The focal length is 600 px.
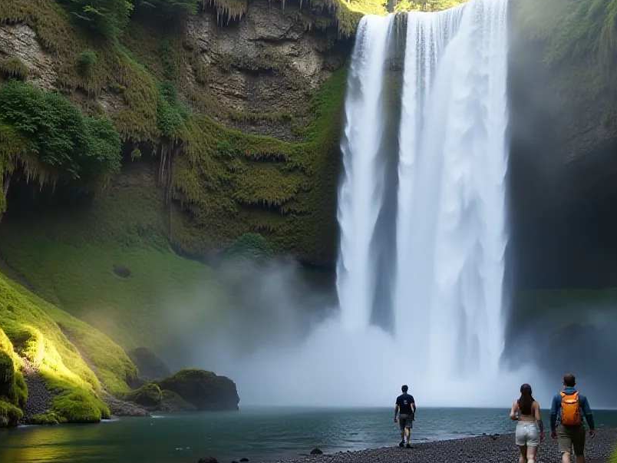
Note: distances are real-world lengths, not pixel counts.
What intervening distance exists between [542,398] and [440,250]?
32.2 ft

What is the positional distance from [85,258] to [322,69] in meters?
21.3

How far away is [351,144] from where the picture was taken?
39.6 m

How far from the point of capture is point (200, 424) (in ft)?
64.5

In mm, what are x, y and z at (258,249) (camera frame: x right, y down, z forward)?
(-3180, 1173, 39424)

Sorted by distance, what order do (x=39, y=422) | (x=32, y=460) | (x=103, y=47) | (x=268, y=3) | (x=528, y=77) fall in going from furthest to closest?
(x=268, y=3), (x=103, y=47), (x=528, y=77), (x=39, y=422), (x=32, y=460)

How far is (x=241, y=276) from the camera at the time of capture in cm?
3856

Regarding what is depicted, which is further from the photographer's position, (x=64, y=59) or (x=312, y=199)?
(x=312, y=199)

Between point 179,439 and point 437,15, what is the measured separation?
31752 millimetres

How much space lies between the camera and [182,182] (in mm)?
39169

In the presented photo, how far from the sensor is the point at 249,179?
136 ft

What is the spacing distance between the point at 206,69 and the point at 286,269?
15.5m

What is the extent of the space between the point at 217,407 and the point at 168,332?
8.32 metres

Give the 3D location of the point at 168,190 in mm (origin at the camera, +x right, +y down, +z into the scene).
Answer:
(-8752, -2584, 38931)

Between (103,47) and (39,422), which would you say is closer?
(39,422)

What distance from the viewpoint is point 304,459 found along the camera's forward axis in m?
12.1

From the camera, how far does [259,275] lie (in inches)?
1532

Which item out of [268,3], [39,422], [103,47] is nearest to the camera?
[39,422]

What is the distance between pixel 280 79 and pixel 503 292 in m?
22.6

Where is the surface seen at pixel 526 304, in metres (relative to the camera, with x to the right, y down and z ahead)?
(14.15, 4.73, 38.27)

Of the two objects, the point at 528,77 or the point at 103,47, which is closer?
the point at 528,77

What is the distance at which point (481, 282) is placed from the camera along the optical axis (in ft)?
105

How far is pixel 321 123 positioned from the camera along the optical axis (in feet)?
141
